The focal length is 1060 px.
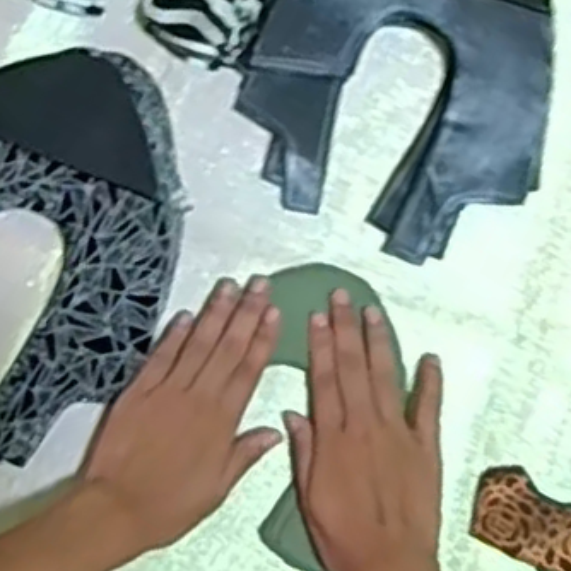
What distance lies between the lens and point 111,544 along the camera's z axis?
1.824ft

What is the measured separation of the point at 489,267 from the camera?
0.66m

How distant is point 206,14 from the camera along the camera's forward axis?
0.65m

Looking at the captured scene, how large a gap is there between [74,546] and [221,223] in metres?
0.23

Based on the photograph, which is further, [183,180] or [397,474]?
[183,180]

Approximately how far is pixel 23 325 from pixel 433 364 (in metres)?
0.25

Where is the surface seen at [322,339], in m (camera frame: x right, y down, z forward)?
(0.022, 0.032, 0.638)

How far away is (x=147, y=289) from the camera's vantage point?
632 mm

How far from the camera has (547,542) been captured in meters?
0.64

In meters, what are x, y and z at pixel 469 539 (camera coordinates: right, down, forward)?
(0.109, 0.150, 0.639)

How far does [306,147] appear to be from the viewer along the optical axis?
0.67 m

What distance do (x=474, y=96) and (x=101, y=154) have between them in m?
0.24

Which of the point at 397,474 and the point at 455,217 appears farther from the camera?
the point at 455,217

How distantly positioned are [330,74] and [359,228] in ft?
0.33

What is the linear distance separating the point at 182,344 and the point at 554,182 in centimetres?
25.6

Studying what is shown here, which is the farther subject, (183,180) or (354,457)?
(183,180)

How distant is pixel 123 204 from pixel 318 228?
0.13m

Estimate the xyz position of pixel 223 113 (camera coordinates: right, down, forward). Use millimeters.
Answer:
(-41, -112, 688)

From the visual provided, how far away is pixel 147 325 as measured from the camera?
635 mm

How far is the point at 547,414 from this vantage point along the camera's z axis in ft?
2.15

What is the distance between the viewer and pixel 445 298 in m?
0.66
